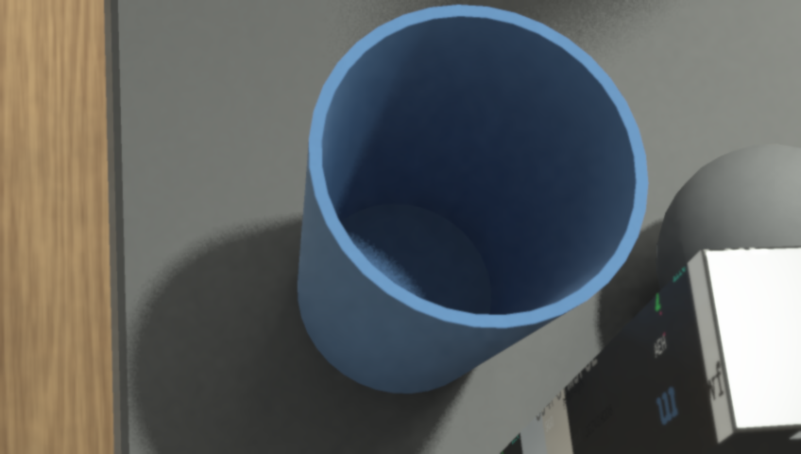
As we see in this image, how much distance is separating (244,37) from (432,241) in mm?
81

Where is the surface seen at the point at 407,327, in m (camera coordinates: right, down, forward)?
(0.002, 0.024, 0.456)

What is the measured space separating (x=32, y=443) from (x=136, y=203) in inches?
34.75

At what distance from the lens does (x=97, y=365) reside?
55.67 inches

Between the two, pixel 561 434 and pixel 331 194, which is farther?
pixel 331 194

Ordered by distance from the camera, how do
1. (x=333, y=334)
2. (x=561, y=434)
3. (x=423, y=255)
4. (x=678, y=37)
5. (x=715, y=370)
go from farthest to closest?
(x=678, y=37) → (x=423, y=255) → (x=333, y=334) → (x=561, y=434) → (x=715, y=370)

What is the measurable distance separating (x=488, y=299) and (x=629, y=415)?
0.127 metres

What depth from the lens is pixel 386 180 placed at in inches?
21.05

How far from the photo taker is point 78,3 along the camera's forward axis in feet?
4.968

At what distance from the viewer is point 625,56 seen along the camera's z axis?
0.585 meters

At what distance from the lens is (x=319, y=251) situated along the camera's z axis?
46.5cm

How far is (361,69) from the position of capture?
466mm

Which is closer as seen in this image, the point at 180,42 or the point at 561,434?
the point at 561,434

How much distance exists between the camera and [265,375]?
52.7cm

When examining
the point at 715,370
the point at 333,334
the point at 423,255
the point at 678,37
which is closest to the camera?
the point at 715,370

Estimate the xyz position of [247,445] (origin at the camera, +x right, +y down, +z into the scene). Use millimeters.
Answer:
(-41, 58, 519)

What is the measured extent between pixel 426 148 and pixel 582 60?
0.066 metres

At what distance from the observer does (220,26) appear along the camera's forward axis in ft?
1.842

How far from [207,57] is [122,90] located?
27 millimetres

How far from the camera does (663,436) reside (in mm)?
401

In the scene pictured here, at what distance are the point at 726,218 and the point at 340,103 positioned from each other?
0.367ft

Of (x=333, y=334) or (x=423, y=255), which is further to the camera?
(x=423, y=255)

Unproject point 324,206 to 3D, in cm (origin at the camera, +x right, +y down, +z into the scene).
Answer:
(-1.7, -0.5, 44.3)
